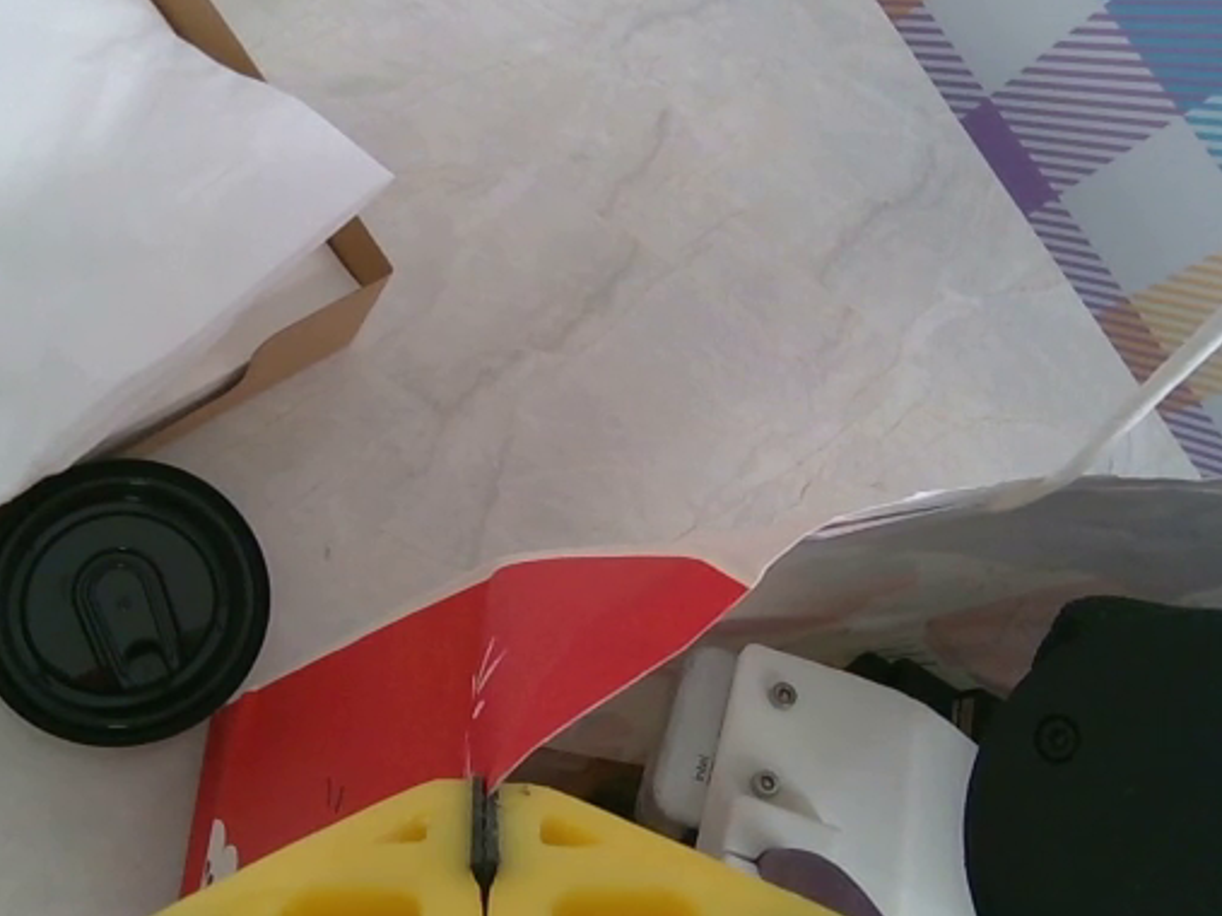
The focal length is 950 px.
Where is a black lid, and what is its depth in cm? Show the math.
Pixel: (121, 579)
Endpoints: (119, 461), (119, 743)
Size in pixels = 743 - 461 = 282 px
True size ≈ 8.9 cm
Depth = focal length · true size / size in pixels = 950 · 8.9 / 282 = 30.0 cm
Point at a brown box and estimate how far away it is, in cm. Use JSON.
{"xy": [319, 333], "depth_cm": 36.0}
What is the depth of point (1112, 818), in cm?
11.8
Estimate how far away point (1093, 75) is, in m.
0.631
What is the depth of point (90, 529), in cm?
30.9
